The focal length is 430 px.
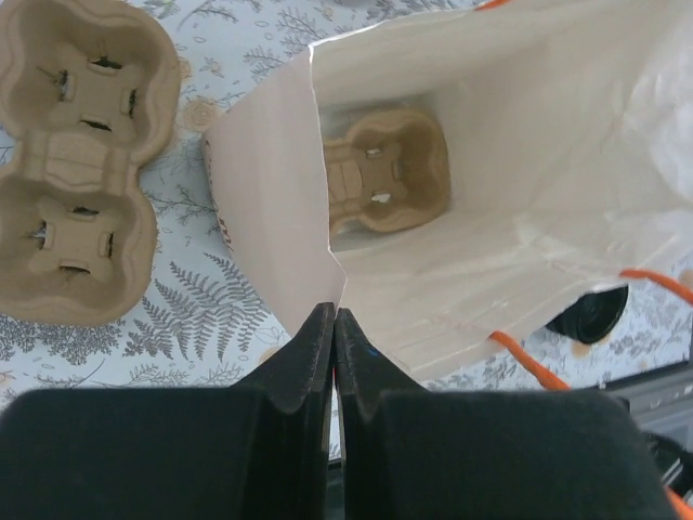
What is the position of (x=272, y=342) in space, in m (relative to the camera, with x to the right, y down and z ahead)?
(-0.063, 0.075, 0.407)

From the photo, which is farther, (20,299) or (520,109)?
(520,109)

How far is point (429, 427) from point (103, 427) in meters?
0.024

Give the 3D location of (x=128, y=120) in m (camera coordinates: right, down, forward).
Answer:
(-0.157, -0.107, 0.315)

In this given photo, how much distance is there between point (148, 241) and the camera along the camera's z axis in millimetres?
293

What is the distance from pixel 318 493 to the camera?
0.220ft

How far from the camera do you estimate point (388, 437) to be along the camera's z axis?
1.29 inches

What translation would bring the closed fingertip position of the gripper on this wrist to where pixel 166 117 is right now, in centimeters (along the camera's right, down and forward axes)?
(-11.6, -11.8, 13.8)

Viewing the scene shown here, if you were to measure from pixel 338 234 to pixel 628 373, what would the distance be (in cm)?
50.0

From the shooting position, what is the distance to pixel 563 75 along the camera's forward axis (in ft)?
0.869

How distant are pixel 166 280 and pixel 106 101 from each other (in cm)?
14.7

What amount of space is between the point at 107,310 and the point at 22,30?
0.593 ft

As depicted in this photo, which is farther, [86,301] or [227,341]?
[227,341]

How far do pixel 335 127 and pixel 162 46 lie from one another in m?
0.146

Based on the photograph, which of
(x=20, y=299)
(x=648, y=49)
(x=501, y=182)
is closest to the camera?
(x=648, y=49)

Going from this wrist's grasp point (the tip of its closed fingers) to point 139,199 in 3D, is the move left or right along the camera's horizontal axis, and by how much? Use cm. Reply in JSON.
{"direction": "left", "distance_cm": 13.5}

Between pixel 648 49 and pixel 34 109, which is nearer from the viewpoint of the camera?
pixel 648 49

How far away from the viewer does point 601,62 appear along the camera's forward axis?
9.57 inches

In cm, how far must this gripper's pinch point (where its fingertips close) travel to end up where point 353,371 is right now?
6.3

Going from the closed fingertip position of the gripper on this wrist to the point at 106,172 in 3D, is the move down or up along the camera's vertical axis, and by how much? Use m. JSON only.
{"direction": "up", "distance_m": 0.079}

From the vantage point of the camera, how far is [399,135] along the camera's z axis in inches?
15.21

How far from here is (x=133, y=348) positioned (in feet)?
1.193

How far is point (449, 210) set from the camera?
396 mm

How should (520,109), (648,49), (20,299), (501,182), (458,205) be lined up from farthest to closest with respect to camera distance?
(458,205)
(501,182)
(520,109)
(20,299)
(648,49)

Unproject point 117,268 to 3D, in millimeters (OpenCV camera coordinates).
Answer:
(-160, 3, 307)

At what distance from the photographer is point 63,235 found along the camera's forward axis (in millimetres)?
310

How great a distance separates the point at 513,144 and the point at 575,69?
0.223 feet
